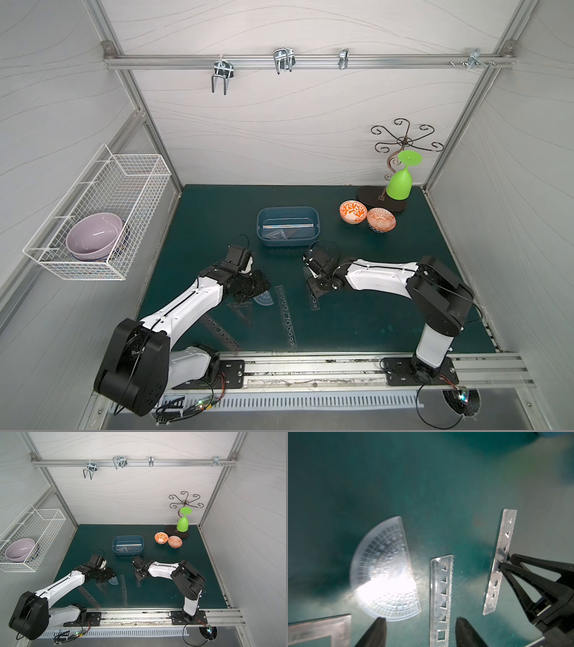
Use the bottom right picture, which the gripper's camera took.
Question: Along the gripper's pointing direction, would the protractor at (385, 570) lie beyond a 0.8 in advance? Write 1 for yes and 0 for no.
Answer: 1

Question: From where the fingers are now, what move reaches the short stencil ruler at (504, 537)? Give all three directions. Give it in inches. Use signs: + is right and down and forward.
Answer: [+4.8, -0.5, +4.9]

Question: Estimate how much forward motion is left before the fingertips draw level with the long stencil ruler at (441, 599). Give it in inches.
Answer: 2.5

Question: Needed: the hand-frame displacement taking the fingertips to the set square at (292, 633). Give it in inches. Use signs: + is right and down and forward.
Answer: [-3.9, +0.5, +0.1]

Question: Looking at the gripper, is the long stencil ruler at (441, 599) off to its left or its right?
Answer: right

